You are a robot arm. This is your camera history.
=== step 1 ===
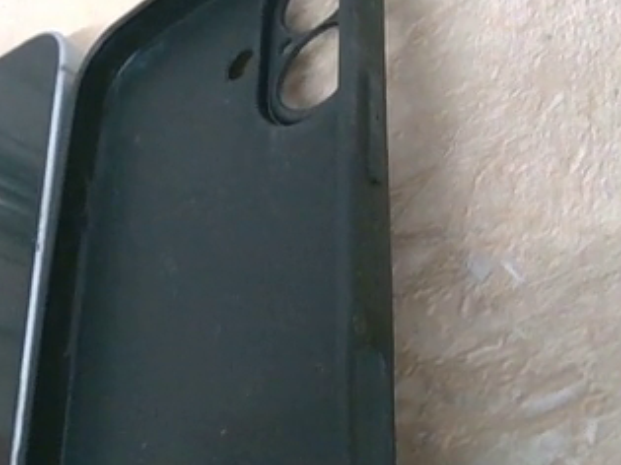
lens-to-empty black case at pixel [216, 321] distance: 12.2 centimetres.
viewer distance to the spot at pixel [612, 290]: 9.9 centimetres.
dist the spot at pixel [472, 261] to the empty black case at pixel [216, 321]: 4.1 centimetres.
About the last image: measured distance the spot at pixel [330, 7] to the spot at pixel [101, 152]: 5.5 centimetres.
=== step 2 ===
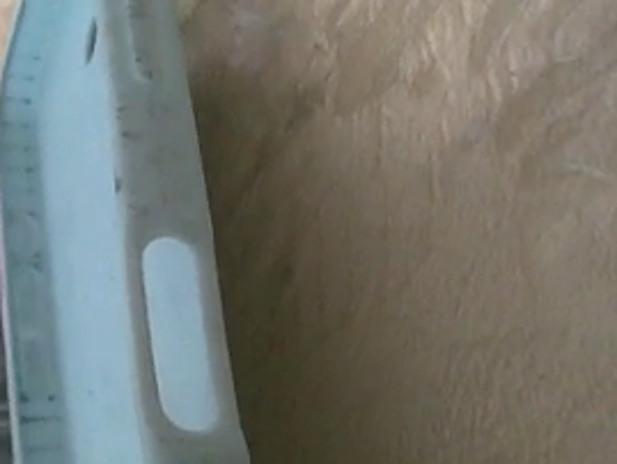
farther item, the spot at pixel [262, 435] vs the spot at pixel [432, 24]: The spot at pixel [262, 435].
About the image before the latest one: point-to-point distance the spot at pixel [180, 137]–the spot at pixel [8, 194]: 4.4 centimetres.
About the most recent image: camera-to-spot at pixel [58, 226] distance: 16.4 centimetres.
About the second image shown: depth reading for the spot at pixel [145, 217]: 9.5 centimetres.
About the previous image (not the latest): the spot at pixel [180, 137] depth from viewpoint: 14.6 centimetres.
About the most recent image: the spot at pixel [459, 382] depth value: 9.9 centimetres.
